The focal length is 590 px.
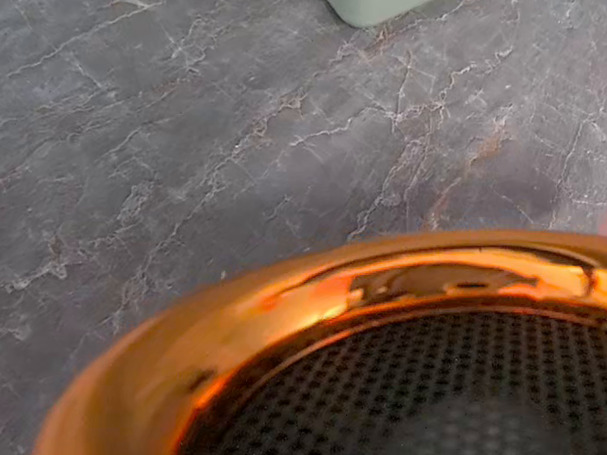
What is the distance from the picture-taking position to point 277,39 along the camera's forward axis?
1.099 feet

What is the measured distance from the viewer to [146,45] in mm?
330

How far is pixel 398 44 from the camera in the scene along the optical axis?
337 millimetres

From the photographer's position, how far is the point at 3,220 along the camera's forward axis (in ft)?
0.96

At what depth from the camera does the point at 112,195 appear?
298 millimetres

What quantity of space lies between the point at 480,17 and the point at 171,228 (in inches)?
8.39

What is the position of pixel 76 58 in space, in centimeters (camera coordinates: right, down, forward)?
(-10.2, -7.7, 32.5)

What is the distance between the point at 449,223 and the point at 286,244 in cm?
8.0

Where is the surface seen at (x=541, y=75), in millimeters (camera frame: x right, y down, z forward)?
(145, -87, 335)

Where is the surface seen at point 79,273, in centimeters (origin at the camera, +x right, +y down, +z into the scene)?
(-8.6, 1.7, 28.4)

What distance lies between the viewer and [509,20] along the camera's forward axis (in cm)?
35.0

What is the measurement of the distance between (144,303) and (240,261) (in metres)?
0.04

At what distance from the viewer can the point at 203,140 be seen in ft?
1.02

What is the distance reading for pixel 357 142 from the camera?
1.023 feet

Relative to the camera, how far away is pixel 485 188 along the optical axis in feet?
1.00

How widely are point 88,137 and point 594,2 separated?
1.023 feet
